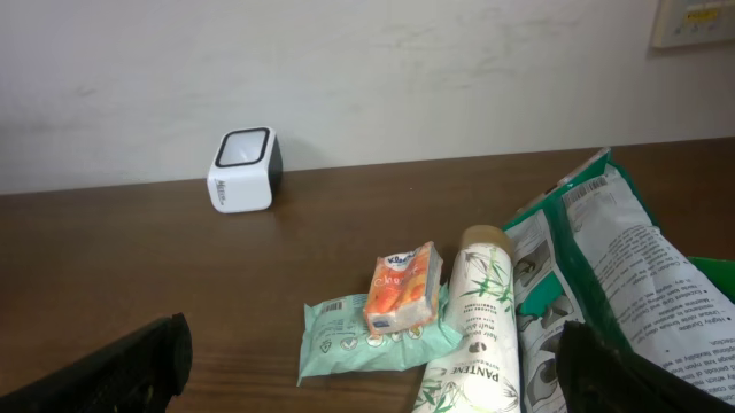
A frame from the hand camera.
(1) Which direction, right or left, would a camera pan that heads toward the green printed bag @ <621, 264>?
Solution: Right
(2) A person facing toward the camera: which side of the white bamboo-print tube is the pale green wipes pack on for them, right or left?
Solution: Right
(3) If a hook dragged the green printed bag @ <621, 264> horizontally until it lined up with the picture's centre, would it move left or right?
Solution: Left
(4) After turning the image 90 degrees clockwise, is the white bamboo-print tube above or below the pale green wipes pack?
Solution: Below
